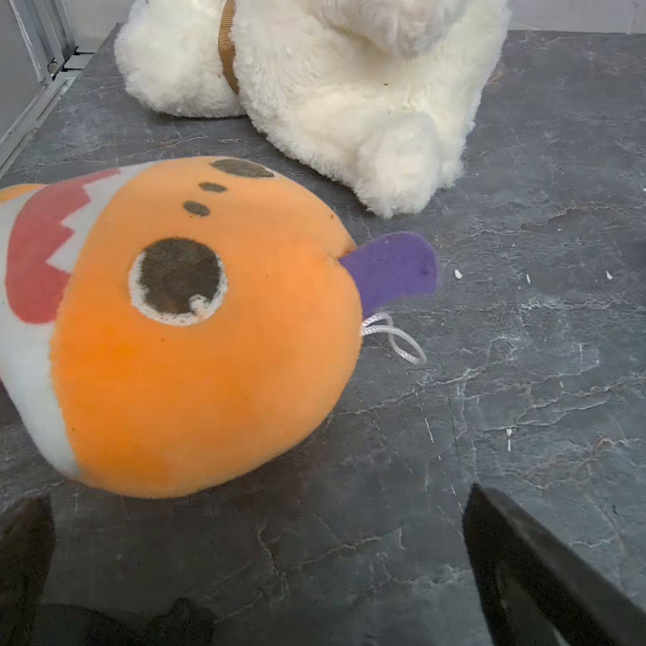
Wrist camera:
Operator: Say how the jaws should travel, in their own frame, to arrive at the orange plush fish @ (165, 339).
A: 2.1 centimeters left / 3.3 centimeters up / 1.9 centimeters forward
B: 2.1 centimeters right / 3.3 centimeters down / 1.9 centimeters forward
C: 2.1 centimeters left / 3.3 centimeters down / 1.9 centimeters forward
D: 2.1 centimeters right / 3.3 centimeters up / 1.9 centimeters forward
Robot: A
